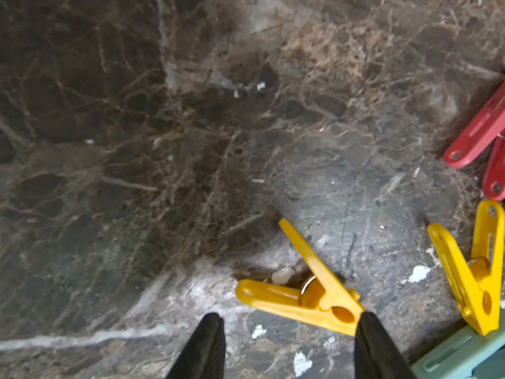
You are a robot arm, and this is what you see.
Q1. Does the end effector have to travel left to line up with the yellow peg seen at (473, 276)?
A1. No.

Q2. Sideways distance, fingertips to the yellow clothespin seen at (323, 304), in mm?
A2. About 13 millimeters to the right, I think.

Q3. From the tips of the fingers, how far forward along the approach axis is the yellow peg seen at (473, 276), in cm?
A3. 3.9 centimeters along the approach axis.

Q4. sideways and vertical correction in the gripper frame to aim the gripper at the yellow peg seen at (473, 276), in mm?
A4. Move the gripper 79 millimeters to the right and 20 millimeters down.

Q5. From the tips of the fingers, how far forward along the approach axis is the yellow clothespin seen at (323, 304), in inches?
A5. Approximately 0.9 inches.

